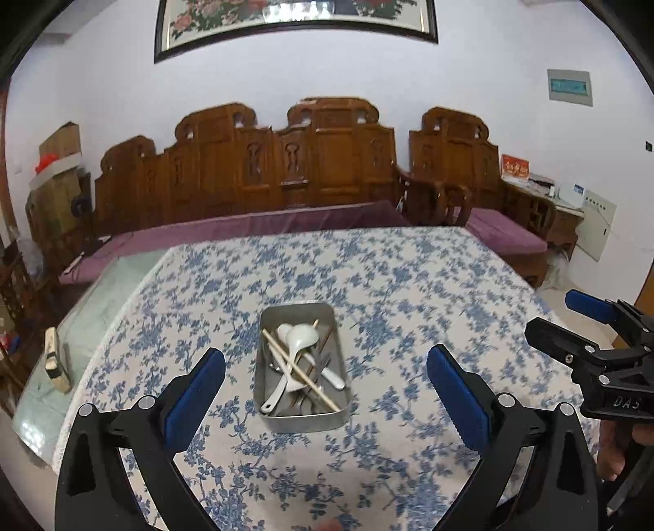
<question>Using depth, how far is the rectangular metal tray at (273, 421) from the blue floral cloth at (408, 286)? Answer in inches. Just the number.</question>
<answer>16.2</answer>
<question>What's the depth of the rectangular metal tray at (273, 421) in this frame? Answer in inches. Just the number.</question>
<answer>10.3</answer>
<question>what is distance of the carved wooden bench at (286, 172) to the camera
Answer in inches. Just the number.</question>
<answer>51.6</answer>
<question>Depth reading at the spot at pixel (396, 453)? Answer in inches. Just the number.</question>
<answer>10.0</answer>
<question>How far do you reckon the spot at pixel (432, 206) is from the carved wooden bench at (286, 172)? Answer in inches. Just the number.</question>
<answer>32.1</answer>
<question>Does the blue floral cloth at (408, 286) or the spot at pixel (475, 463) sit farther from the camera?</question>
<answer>blue floral cloth at (408, 286)</answer>
